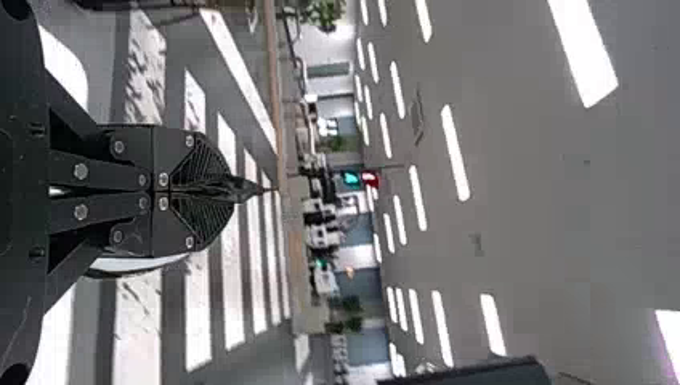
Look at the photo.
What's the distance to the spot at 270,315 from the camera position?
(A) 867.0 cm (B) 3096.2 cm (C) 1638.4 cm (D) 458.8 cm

(D) 458.8 cm

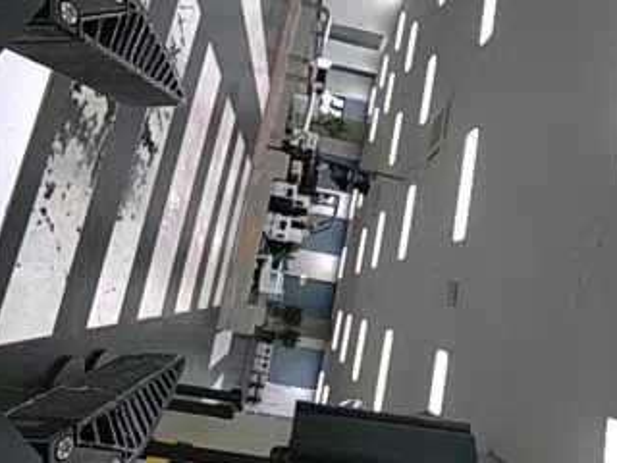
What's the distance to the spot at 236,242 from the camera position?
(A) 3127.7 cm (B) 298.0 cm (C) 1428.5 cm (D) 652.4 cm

(D) 652.4 cm

